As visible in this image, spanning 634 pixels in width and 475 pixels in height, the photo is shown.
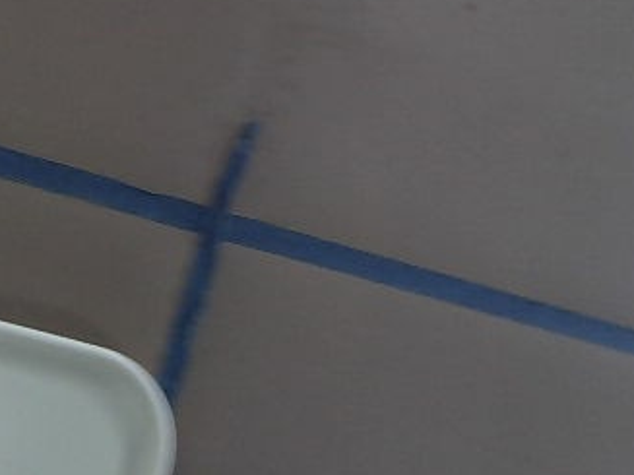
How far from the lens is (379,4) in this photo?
344 mm

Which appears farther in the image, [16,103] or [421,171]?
[421,171]

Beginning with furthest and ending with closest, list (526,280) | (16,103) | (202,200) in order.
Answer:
(526,280) → (202,200) → (16,103)

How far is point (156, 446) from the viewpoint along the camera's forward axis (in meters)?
0.30

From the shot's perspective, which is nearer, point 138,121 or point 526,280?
point 138,121

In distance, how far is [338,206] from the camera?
33.5cm

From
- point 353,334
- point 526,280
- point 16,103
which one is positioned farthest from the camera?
point 526,280

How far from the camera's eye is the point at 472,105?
0.36 metres

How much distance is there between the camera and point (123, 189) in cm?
30.3

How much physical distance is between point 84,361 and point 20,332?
2.3cm

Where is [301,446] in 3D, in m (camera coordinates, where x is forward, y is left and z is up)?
(0.328, 0.006, -0.074)

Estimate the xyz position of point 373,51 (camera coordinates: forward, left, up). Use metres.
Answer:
(0.342, -0.021, 0.071)

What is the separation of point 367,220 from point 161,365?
93mm

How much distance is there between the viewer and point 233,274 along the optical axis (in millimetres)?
319

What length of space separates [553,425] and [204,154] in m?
0.18

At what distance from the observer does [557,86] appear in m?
0.38

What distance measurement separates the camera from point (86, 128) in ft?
0.98

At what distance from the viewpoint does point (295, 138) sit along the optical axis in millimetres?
329

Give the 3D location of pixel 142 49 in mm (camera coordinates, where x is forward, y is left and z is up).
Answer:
(306, 60, 65)

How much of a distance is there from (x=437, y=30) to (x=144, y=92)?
12.1 centimetres

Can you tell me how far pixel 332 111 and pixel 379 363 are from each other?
3.73 inches

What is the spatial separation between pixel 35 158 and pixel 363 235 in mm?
123
